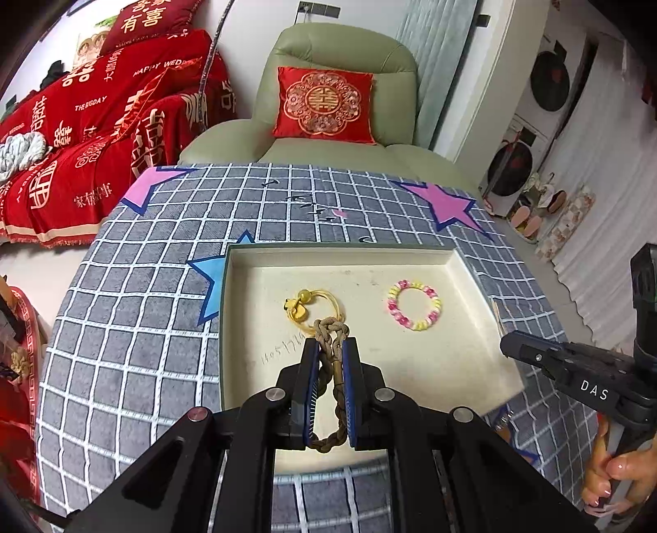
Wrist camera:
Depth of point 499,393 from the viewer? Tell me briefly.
Looks like 22.1 centimetres.
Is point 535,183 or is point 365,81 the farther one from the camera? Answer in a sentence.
The more distant is point 535,183.
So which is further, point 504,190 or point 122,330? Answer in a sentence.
Point 504,190 lies farther out.
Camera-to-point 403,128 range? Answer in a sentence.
Point 403,128 sits about 102.9 centimetres away.
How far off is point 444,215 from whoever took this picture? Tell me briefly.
About 44.8 centimetres.
